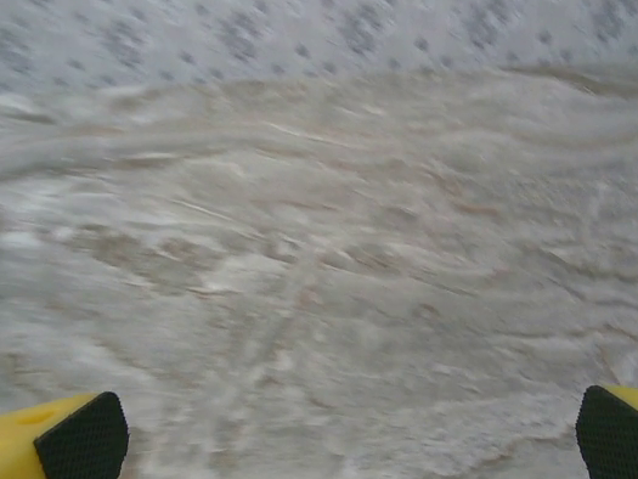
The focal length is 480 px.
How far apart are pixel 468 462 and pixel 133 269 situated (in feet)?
0.79

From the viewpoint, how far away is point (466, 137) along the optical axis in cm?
37.8

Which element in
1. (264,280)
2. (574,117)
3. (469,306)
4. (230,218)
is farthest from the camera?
(574,117)

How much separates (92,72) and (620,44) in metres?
0.52

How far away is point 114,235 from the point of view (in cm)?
35.2

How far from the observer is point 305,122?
414 millimetres

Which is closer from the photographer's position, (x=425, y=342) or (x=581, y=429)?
(x=581, y=429)

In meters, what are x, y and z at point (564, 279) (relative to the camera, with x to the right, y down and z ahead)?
(0.152, 0.024, 0.284)

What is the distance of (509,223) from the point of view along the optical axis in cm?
31.7

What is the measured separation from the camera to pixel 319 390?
0.26 m

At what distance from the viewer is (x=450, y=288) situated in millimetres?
290

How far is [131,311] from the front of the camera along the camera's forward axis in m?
0.31

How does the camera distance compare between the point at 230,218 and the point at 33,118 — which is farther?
the point at 33,118

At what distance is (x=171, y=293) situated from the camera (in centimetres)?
31.2

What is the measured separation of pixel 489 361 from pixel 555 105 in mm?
253

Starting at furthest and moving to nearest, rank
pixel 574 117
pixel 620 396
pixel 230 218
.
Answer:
1. pixel 574 117
2. pixel 230 218
3. pixel 620 396

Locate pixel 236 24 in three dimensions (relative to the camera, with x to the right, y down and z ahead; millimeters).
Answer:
(-77, -200, 443)

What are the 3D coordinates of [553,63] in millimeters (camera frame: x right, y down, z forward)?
(221, -166, 431)

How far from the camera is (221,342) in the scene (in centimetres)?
28.6

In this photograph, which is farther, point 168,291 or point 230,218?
point 230,218

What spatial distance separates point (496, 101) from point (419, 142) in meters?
0.09

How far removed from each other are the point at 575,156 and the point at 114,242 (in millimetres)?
349

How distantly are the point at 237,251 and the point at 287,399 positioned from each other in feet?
0.37
